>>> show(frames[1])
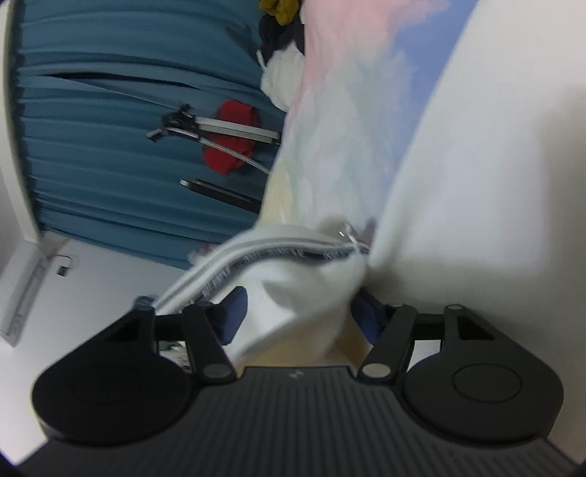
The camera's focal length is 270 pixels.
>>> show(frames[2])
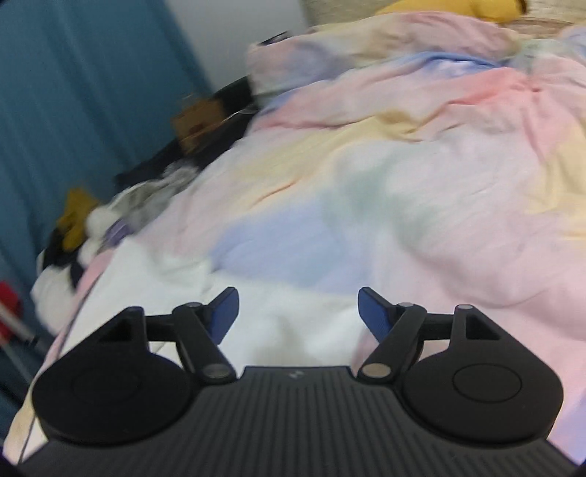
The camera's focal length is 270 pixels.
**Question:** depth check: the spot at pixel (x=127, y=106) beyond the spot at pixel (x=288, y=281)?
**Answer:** yes

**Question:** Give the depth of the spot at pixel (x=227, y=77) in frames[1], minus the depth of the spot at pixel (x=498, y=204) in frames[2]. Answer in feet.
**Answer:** 3.3 feet

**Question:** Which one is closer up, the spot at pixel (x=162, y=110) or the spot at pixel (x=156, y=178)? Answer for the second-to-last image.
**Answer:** the spot at pixel (x=162, y=110)

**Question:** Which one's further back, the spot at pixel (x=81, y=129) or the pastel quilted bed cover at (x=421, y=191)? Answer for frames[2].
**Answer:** the spot at pixel (x=81, y=129)

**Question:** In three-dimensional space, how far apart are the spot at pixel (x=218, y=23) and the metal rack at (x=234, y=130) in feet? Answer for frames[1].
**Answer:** 1.9 feet

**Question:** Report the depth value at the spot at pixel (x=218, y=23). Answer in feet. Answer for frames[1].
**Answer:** 3.3 feet

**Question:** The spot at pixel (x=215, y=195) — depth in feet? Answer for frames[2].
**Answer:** 1.7 feet

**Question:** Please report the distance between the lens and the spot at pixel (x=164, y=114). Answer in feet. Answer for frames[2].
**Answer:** 4.4 feet

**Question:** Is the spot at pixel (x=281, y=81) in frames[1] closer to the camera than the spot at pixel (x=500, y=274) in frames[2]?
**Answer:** no

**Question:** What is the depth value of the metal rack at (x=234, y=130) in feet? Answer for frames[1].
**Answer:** 3.9 feet

